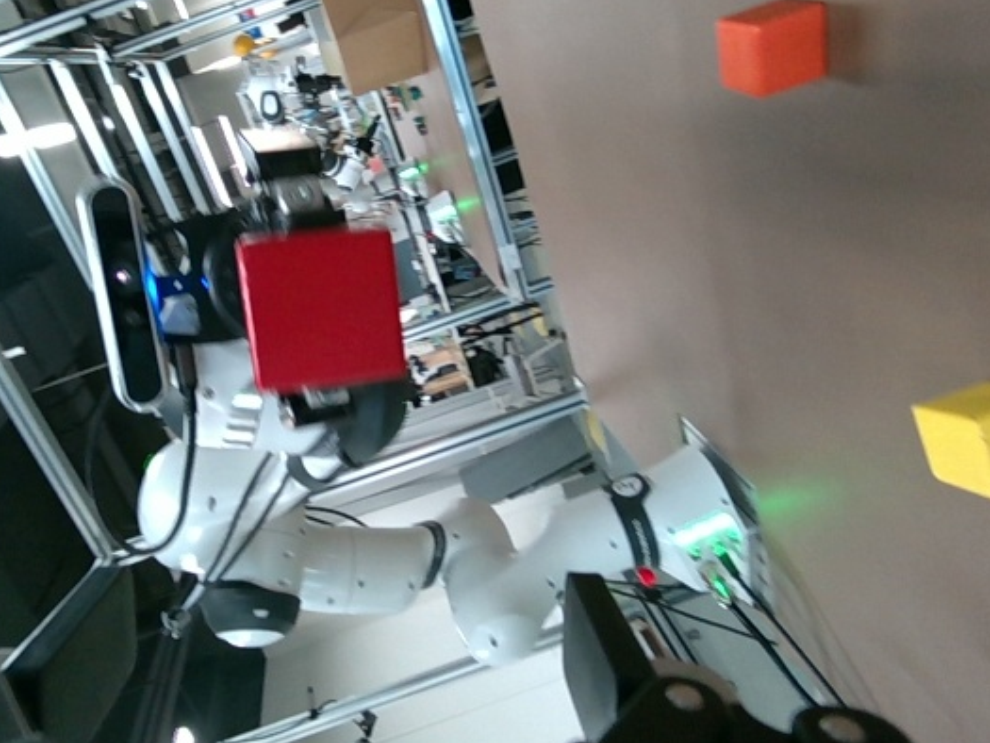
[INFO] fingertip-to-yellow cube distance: 41.4 centimeters
